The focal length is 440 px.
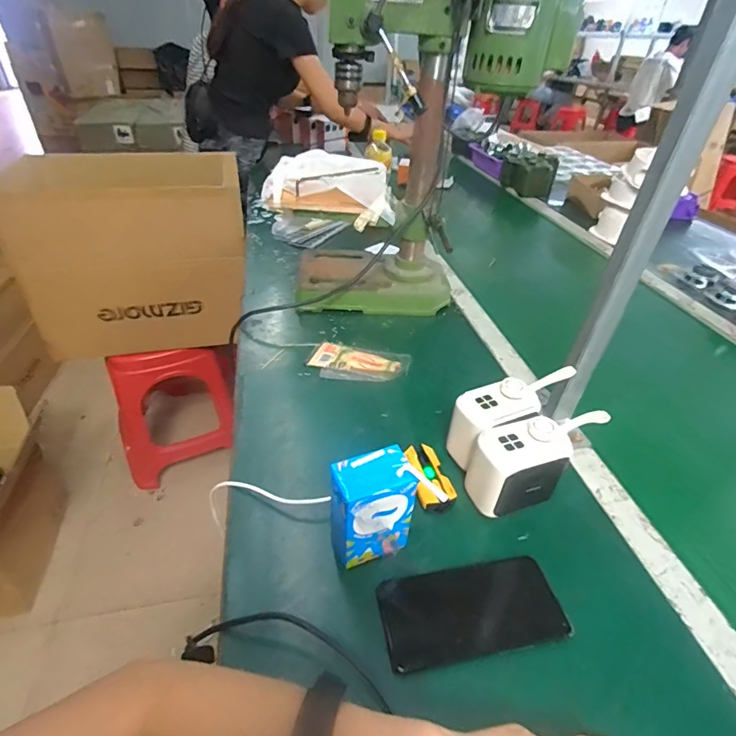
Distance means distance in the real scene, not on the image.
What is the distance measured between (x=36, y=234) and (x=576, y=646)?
4.739 feet

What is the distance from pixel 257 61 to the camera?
147.7cm

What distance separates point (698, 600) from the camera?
15.89 inches

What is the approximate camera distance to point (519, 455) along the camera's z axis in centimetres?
41.7

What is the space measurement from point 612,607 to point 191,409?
1531mm

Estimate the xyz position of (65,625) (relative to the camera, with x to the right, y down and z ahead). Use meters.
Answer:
(-0.771, 0.656, 1.119)

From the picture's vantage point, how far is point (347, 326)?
750 mm

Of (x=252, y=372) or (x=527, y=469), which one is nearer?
(x=527, y=469)

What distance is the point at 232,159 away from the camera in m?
1.220

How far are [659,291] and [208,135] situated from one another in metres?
1.523

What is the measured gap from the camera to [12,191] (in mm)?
1045

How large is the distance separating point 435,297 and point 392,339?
13.1cm

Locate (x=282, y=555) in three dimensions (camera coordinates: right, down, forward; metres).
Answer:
(-0.080, 0.176, 0.413)

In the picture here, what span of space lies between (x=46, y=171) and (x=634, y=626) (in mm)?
1417

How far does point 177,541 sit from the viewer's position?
4.119 feet

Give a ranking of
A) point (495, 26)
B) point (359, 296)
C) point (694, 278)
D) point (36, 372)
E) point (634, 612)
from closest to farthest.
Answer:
point (634, 612) → point (495, 26) → point (359, 296) → point (694, 278) → point (36, 372)

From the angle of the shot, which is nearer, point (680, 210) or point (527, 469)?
point (527, 469)

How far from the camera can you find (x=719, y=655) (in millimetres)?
368

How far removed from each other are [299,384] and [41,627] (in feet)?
3.491

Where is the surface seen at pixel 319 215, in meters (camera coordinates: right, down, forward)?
(-0.078, -0.247, 0.709)

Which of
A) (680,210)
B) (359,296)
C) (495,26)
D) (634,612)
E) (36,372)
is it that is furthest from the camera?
(36,372)

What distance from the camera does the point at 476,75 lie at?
63.0cm

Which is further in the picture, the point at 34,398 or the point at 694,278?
the point at 34,398
